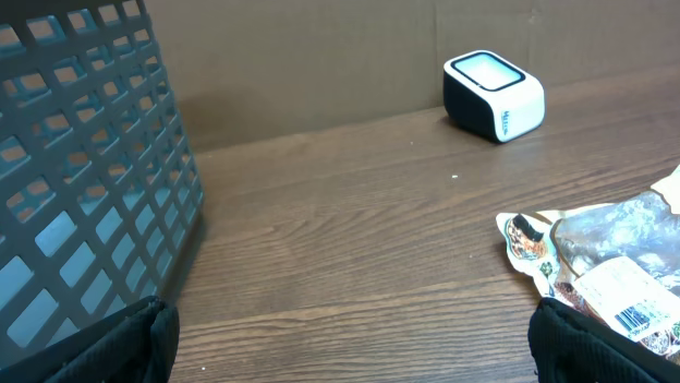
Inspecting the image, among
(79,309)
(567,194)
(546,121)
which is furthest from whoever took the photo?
(546,121)

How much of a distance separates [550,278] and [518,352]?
6.4 centimetres

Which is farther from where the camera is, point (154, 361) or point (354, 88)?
point (354, 88)

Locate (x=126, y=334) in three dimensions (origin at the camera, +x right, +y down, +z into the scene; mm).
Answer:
(-46, 31, 77)

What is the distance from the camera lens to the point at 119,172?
0.835 feet

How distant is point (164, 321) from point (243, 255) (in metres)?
0.283

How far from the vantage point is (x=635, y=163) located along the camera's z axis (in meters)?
0.375

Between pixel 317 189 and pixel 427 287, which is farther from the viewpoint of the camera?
pixel 317 189

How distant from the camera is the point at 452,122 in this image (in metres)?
0.537

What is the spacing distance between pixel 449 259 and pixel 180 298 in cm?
25.1

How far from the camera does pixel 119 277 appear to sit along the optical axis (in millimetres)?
234

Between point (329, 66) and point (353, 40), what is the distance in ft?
0.173

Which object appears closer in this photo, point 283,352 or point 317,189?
point 283,352

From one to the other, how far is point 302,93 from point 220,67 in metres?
0.133

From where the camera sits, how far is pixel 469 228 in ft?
1.115

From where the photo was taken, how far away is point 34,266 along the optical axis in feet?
0.565

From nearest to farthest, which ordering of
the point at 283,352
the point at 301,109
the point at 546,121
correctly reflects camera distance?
the point at 283,352
the point at 546,121
the point at 301,109

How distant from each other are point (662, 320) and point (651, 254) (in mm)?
52

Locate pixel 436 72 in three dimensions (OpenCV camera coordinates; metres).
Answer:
(0.155, -0.191, 0.568)

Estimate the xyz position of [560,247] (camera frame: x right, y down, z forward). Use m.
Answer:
(0.172, 0.043, 0.272)

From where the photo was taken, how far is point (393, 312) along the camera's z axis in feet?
0.910

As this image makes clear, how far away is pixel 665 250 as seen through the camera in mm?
238

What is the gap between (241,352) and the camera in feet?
0.889
